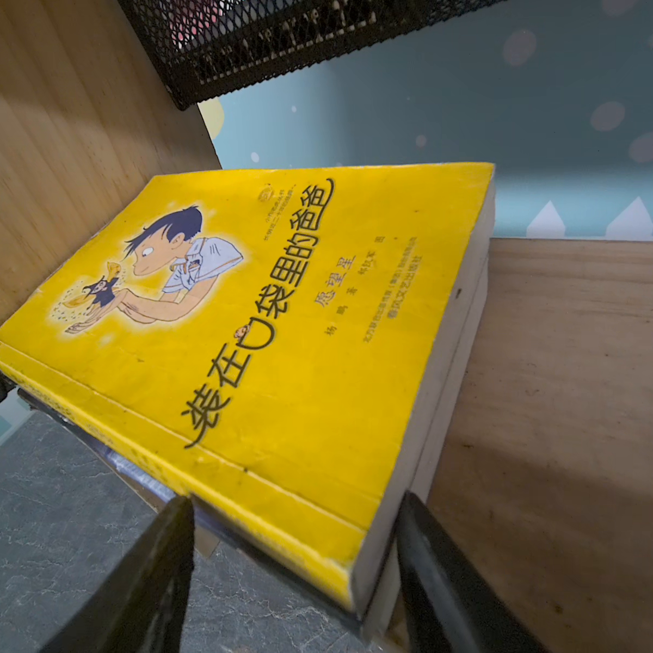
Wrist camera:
From the gripper's perspective, how far above or below its aim is the bright yellow book at 261,339 in cm? Leave out the unit. Positive means up. +2.7
How far ahead along the tool axis is the bright yellow book at 261,339 from the TCP in cm? Leave out the unit. 4.1
How far is the bright yellow book at 261,339 displaced sideways from the gripper fingers in cm? Leave out the unit. Count left as positive. +0.9
